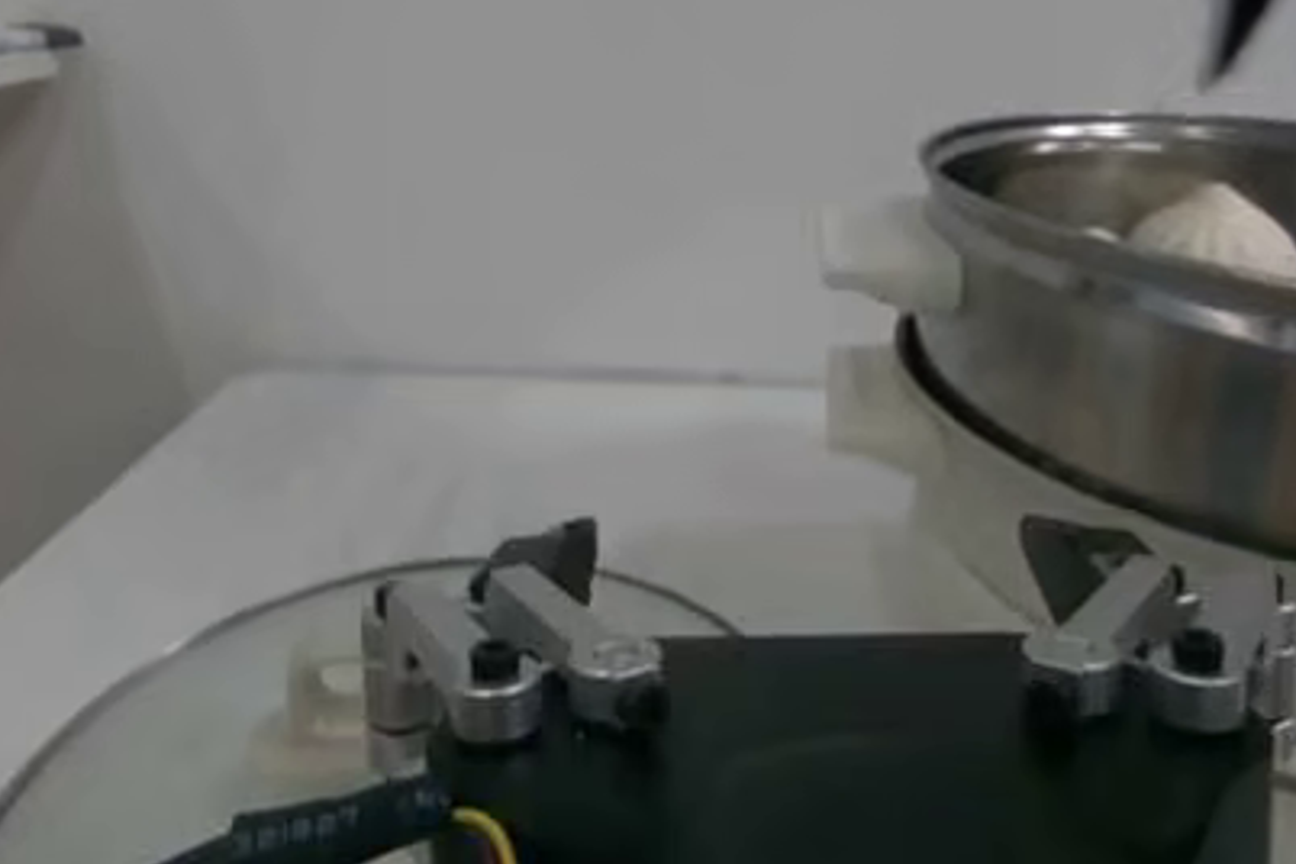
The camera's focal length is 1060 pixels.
the white handle at (888, 259) real width: 44 mm
lens-to-white handle at (888, 259) distance: 355 mm
